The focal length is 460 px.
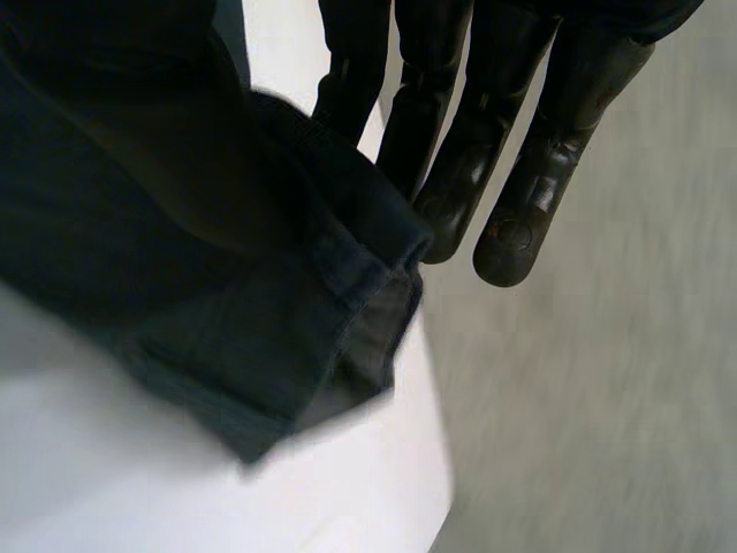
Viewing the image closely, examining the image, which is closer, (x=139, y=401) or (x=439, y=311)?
(x=139, y=401)

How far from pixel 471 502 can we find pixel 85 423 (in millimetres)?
569

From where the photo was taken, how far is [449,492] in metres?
0.60

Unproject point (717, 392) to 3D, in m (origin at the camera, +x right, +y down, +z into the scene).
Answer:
(0.388, 0.131, 0.494)

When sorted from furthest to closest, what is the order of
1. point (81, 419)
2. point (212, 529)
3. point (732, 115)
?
point (732, 115)
point (212, 529)
point (81, 419)

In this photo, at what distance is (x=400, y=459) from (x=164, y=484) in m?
0.29

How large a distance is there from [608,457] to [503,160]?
0.39 meters

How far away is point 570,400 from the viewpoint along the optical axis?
562 mm

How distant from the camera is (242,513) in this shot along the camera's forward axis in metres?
0.27

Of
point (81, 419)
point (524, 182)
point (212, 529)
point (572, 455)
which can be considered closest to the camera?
point (524, 182)

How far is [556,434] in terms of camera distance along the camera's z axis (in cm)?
57.2

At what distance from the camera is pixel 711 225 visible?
48.6cm

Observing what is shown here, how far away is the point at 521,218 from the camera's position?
123mm

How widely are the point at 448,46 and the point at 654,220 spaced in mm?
488

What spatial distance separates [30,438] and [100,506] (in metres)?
0.04

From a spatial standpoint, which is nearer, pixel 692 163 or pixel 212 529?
pixel 212 529

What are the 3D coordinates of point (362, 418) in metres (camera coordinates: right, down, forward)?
(-0.002, 0.130, 0.404)

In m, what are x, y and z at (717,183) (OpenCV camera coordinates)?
(0.378, -0.095, 0.480)

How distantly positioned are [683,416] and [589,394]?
98mm

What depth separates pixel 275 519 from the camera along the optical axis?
290mm

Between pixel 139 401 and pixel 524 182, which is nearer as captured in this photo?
pixel 524 182

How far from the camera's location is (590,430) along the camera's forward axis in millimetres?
554

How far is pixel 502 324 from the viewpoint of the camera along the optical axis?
1.945ft
